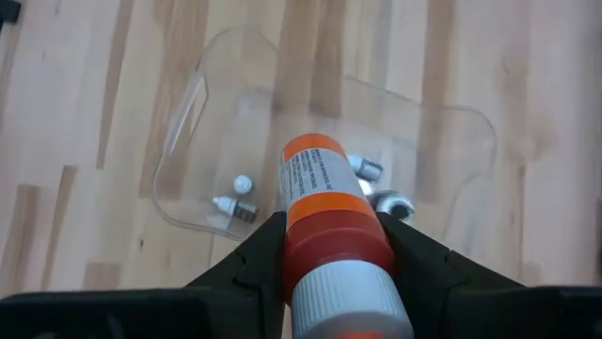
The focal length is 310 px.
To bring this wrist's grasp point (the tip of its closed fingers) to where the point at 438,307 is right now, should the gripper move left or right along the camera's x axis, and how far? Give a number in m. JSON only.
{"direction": "right", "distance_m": 0.018}

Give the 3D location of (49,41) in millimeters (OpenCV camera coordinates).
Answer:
(-300, -153, 358)

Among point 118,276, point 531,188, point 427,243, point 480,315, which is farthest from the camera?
point 531,188

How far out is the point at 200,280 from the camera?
2.44 inches

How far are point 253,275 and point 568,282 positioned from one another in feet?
1.452

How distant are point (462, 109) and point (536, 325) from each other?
0.376 meters

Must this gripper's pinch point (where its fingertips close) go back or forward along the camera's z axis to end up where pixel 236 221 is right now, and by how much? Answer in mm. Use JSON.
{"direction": "forward", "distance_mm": 230}

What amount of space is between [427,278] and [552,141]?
0.421 metres

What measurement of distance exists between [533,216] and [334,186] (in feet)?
1.226

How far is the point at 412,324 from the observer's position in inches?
2.93

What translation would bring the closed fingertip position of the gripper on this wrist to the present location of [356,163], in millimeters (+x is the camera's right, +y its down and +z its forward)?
(49, -27, 218)

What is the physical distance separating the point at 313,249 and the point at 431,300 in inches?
1.13

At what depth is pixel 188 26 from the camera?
1.179 feet

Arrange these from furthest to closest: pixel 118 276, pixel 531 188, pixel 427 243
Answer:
1. pixel 531 188
2. pixel 118 276
3. pixel 427 243

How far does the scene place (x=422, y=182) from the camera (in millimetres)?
353

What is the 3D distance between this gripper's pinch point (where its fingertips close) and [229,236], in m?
0.252

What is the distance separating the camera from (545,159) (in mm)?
369

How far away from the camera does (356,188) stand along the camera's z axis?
3.98 inches

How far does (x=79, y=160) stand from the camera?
33.9cm

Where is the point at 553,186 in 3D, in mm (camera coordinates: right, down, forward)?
(305, 19, 365)

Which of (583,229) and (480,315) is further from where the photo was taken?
(583,229)

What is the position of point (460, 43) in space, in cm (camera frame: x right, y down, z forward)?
(19.6, -15.7, 37.3)

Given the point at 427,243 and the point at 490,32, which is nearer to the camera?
the point at 427,243

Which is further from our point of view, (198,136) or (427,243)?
(198,136)

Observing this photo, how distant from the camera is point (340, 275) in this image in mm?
69

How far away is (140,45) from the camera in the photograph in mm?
357

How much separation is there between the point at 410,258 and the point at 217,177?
0.968ft
